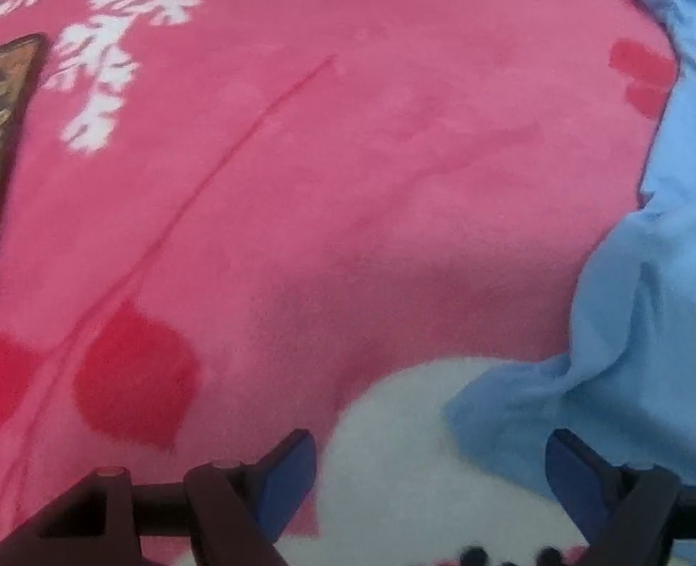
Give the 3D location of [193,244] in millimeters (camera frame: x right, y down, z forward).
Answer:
(-61, -15, 202)

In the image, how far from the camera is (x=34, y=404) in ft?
0.563

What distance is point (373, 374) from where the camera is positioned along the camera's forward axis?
0.188 m

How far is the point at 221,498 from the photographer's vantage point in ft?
0.280

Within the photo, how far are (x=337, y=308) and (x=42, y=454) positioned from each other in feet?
0.416

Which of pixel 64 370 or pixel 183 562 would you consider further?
pixel 64 370

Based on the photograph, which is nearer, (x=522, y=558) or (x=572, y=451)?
(x=572, y=451)

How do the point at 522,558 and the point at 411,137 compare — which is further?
the point at 411,137

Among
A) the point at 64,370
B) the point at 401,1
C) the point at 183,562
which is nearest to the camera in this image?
the point at 183,562

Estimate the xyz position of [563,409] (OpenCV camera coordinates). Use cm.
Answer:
(8.0, 4.8, 18.4)

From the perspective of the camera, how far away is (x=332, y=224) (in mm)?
209

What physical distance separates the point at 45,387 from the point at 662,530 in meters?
0.197

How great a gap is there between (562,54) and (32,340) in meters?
0.299

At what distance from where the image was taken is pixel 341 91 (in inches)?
9.32

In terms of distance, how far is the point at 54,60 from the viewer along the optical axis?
0.237 metres

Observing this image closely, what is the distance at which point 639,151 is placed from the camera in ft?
0.786

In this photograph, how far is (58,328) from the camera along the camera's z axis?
7.25 inches

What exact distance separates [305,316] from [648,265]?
0.148 metres

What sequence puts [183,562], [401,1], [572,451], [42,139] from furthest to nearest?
[401,1], [42,139], [183,562], [572,451]

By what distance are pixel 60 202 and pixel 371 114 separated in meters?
0.144

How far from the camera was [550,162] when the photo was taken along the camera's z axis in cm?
23.1

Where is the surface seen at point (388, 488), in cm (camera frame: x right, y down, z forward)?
(1.3, 7.1, 17.3)

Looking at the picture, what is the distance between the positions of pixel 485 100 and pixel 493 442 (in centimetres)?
16.1
